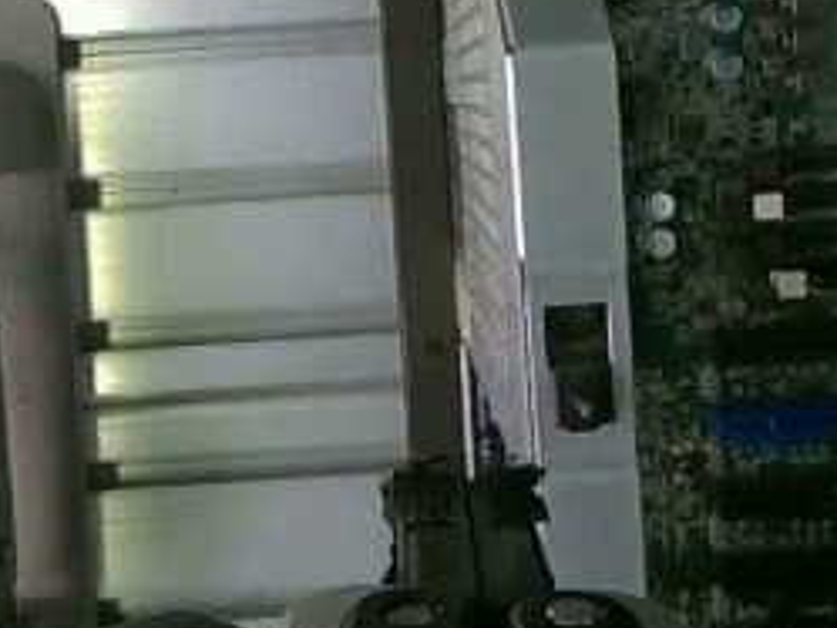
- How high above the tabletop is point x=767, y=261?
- 1.9 centimeters.
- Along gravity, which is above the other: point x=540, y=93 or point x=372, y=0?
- Point x=540, y=93.
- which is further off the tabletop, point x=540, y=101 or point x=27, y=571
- Point x=540, y=101.
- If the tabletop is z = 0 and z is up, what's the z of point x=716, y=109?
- 1.5 centimeters.
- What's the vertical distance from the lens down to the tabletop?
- 36.8 centimeters.
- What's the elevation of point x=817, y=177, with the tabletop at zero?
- 1.7 centimeters.
